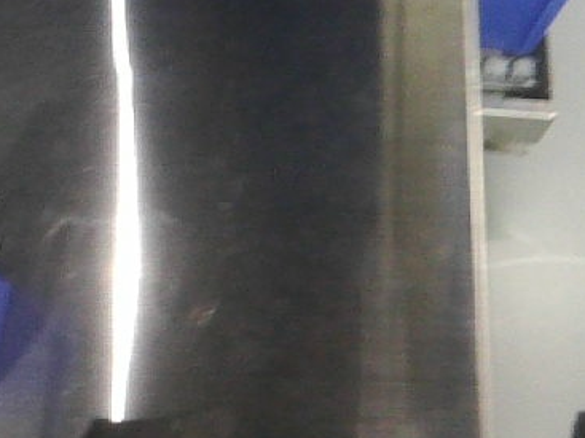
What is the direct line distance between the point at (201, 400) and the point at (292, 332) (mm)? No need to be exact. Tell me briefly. They're about 39 millimetres apart.
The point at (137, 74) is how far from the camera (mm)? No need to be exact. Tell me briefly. Approximately 328 millimetres.
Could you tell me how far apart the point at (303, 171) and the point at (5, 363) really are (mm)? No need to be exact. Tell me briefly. About 126 millimetres, straight-line.
